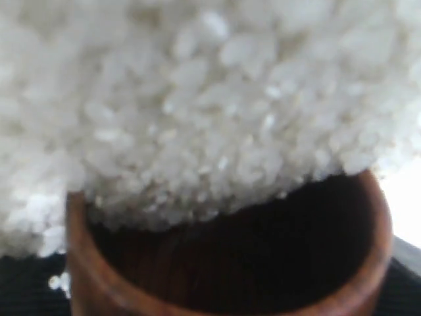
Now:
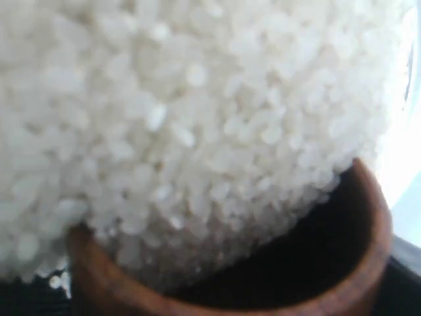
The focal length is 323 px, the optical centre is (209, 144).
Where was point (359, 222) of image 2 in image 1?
on the gripper
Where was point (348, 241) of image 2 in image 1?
on the gripper
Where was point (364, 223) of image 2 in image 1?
on the gripper
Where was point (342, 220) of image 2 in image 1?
on the gripper
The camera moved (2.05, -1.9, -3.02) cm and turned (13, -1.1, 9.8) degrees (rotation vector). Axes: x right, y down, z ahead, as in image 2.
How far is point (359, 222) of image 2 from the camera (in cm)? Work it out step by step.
Same point in image 1: it moves with the camera, so can't triangulate
Estimated depth ≈ 8.0 cm
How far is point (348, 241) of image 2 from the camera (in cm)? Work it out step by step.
Same point in image 1: it moves with the camera, so can't triangulate
Estimated depth ≈ 8.4 cm
